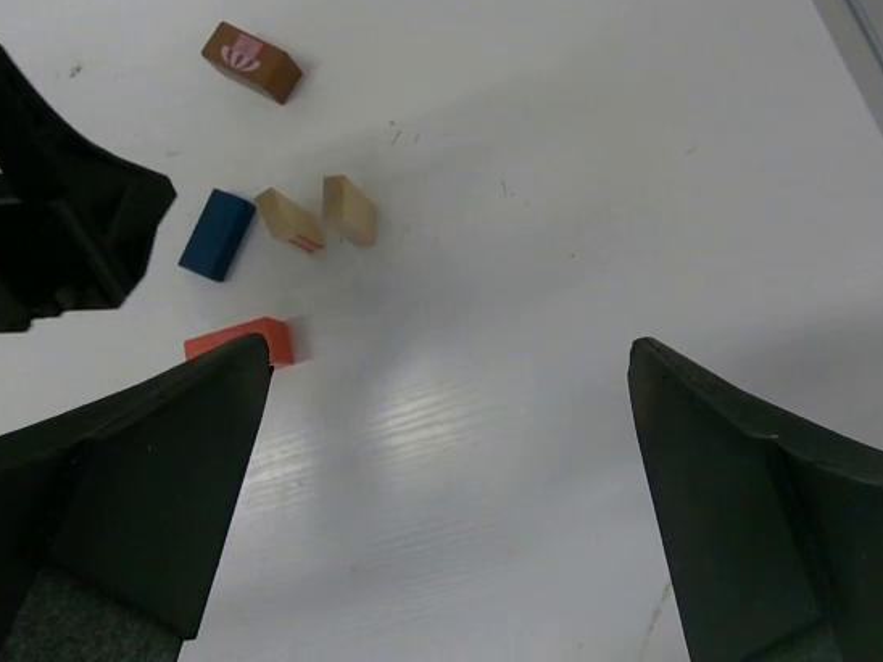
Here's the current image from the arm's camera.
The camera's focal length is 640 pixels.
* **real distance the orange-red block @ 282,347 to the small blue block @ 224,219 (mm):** 100
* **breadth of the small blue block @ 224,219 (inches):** 1.3
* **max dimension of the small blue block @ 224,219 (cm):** 5.8
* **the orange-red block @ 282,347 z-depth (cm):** 40.9
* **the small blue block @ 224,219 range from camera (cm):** 43.3
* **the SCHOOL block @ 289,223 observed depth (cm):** 37.7
